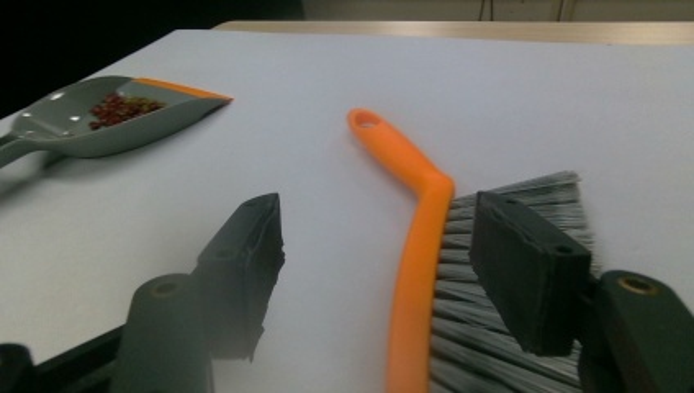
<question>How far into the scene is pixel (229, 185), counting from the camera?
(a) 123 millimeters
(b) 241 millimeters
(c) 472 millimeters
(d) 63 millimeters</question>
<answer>b</answer>
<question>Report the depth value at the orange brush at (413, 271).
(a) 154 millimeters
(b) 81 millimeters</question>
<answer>a</answer>
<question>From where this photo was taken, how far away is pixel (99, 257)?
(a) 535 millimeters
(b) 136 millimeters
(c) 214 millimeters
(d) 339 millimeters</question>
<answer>c</answer>
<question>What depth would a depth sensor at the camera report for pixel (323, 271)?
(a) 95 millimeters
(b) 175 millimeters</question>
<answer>b</answer>
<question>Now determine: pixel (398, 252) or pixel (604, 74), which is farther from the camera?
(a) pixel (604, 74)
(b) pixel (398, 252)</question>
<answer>a</answer>
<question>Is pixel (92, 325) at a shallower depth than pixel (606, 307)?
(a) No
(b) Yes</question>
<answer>a</answer>
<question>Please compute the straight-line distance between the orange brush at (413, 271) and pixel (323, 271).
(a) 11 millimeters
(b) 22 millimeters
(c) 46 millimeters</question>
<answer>c</answer>
